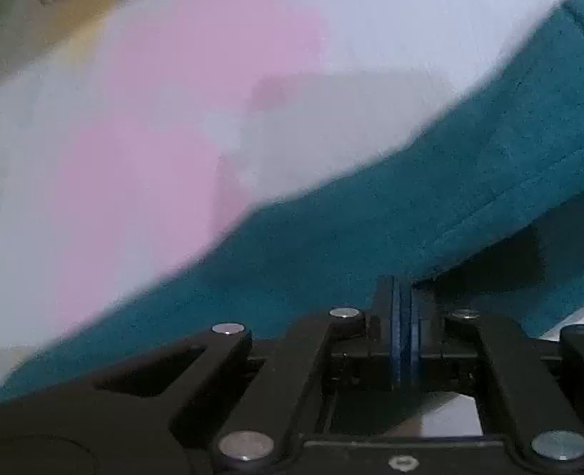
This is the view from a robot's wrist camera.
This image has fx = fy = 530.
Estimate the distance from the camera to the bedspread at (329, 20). About 29.4 centimeters.
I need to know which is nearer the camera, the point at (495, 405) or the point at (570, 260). Looks like the point at (495, 405).
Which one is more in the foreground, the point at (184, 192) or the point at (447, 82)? The point at (447, 82) is closest.
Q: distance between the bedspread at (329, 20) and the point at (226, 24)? The distance is about 9.0 centimeters.
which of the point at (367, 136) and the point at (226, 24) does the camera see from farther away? The point at (226, 24), I'd say.
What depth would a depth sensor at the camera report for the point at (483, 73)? It's roughly 22.4 centimeters from the lens.
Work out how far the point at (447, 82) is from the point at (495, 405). 19.4 centimeters
